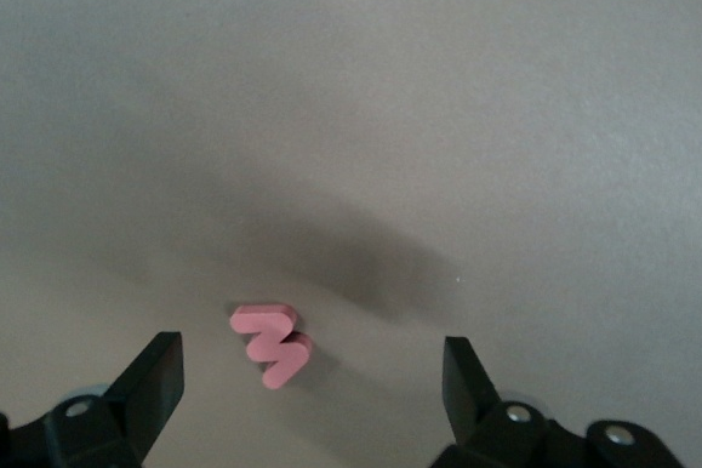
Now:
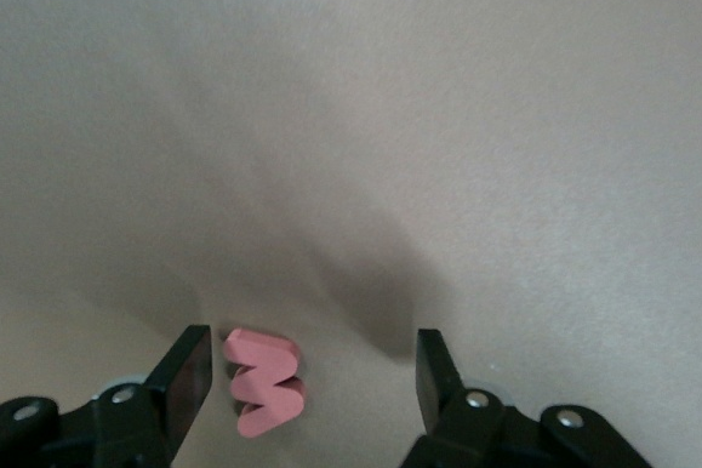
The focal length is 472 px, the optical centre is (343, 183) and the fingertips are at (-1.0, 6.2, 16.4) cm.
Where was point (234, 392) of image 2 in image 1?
[249, 354]
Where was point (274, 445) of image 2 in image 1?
[294, 388]
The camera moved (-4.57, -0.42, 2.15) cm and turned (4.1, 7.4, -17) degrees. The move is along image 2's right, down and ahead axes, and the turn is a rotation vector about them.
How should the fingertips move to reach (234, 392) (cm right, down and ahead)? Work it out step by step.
Match in image 1: (249, 354)
Lens distortion: small
With the camera's turn undone = (249, 354) rotated by (-4.1, -7.4, 17) degrees = (126, 354)
Parallax in x = 126 - 234 = -108 px
Pixels from centre = 126 - 343 = -217 px
Depth = (focal length × move right - pixels from centre × move ahead) / parallax = (472 × (-4.57) - (-217) × 2.15) / (-108) = (-2157.04 - (-466.55)) / (-108) = -1690.49 / (-108) = 15.7 cm
Right of the camera = (x - centre x) × depth / focal length = (234 - 343) × 15.7 / 472 = -3.6 cm
Down from the camera = (y - centre y) × depth / focal length = (392 - 183) × 15.7 / 472 = 7.0 cm
From the fingertips = (right, down, depth) - fingertips = (-3.6, 7.0, 15.7) - (-1.0, 6.2, 16.4) = (-2.6, 0.8, -0.7) cm
Between the fingers? maybe
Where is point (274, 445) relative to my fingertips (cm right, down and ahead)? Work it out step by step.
Match in image 1: (294, 388)
Lens distortion: small
With the camera's turn undone = (294, 388) rotated by (-4.1, -7.4, 17) degrees = (162, 402)
Parallax in x = 162 - 274 = -112 px
Pixels from centre = 162 - 343 = -181 px
Depth = (focal length × move right - pixels from centre × move ahead) / parallax = (472 × (-4.57) - (-181) × 2.15) / (-112) = (-2157.04 - (-389.15)) / (-112) = -1767.89 / (-112) = 15.8 cm
Right of the camera = (x - centre x) × depth / focal length = (274 - 343) × 15.8 / 472 = -2.3 cm
Down from the camera = (y - centre y) × depth / focal length = (445 - 183) × 15.8 / 472 = 8.8 cm
From the fingertips = (right, down, depth) - fingertips = (-2.3, 8.8, 15.8) - (-1.0, 6.2, 16.4) = (-1.3, 2.6, -0.6) cm
Between the fingers? no
